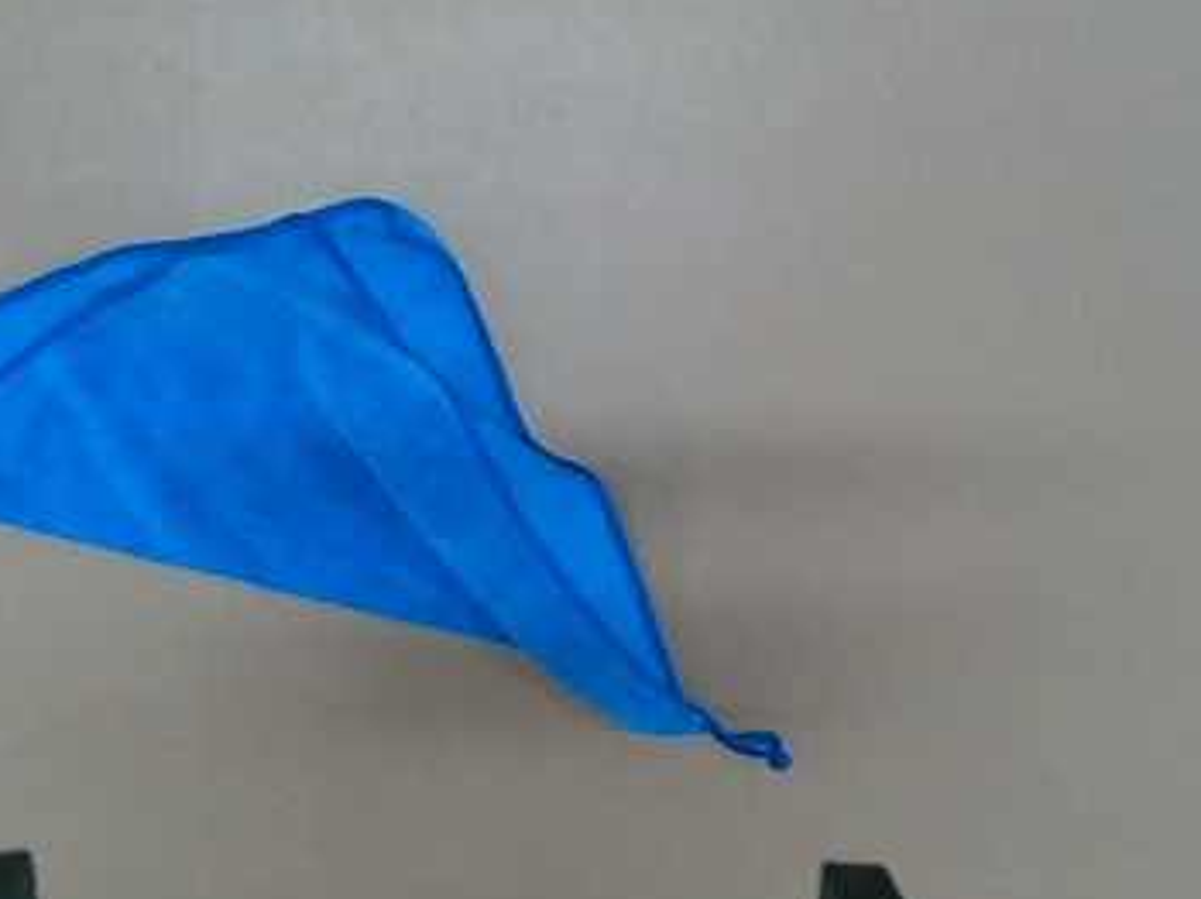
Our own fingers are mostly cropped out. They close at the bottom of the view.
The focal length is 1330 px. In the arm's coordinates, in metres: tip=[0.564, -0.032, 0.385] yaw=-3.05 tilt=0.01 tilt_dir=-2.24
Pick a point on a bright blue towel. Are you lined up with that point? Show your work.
Bright blue towel: at (269, 403)
Spot straight below the gripper: (482, 462)
Error right in the picture: about -0.085 m
Error up in the picture: about 0.022 m
Picture right, in the arm's axes = (cos(yaw), sin(yaw)) = (cos(-3.05), sin(-3.05)) = (-0.996, -0.091)
Picture up, in the arm's axes = (-sin(yaw), cos(yaw)) = (0.091, -0.996)
Move = error right * picture right + error up * picture up = -0.085 * (-0.996, -0.091) + 0.022 * (0.091, -0.996) = (0.087, -0.014) m
New position = tip + move = (0.564, -0.032) + (0.087, -0.014) = (0.651, -0.046) m
Distance to move = sqrt(0.087^2 + (-0.014)^2) = 0.088 m
Lined up (within 0.02 m)? 0.088 >= 0.02, so no
